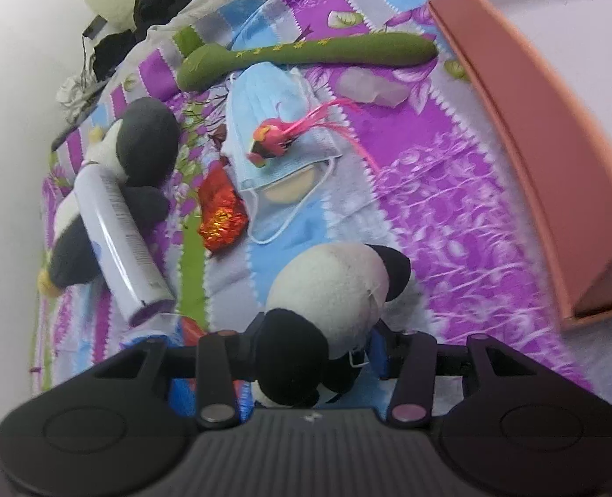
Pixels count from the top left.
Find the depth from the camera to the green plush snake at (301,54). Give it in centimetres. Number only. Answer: 32.2
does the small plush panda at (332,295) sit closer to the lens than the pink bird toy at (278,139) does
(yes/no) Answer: yes
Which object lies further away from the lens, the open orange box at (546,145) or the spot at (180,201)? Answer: spot at (180,201)
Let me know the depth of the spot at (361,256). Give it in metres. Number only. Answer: 0.130
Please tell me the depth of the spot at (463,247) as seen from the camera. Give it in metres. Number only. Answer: 0.171
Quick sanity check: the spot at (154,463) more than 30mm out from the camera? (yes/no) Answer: yes
